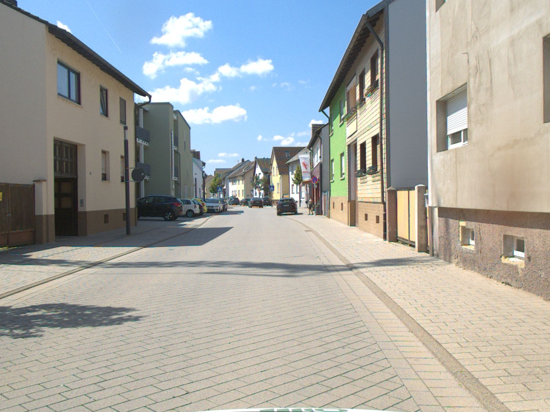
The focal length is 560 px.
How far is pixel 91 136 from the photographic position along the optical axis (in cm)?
2386

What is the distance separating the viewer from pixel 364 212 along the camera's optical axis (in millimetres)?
23301

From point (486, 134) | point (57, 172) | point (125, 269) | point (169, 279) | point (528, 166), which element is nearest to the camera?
point (528, 166)

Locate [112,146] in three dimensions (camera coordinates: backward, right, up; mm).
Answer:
(-26776, -7821, 2737)

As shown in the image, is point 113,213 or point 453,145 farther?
point 113,213

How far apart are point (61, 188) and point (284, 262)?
13877mm

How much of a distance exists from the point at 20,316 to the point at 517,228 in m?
7.29

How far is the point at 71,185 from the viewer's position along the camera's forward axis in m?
23.4

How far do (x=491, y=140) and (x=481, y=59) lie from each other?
4.79 ft

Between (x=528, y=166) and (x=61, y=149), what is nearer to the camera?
(x=528, y=166)

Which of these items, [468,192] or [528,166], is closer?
[528,166]

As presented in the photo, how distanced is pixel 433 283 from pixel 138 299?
474 centimetres

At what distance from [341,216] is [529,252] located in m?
23.4

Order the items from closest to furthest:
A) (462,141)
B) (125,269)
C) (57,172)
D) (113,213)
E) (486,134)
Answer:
(486,134)
(462,141)
(125,269)
(57,172)
(113,213)

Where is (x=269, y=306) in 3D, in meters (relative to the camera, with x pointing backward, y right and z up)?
(-7.64, -0.07, -1.32)

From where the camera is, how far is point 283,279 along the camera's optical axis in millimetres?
10182

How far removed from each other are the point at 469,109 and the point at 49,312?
777 cm

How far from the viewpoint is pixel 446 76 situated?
11.4 meters

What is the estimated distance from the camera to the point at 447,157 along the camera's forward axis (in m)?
11.5

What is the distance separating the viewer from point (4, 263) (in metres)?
13.1

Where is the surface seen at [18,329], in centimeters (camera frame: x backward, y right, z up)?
(-661, -305, -140)

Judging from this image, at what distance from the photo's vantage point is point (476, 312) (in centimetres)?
692

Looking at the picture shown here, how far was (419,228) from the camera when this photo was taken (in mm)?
14576
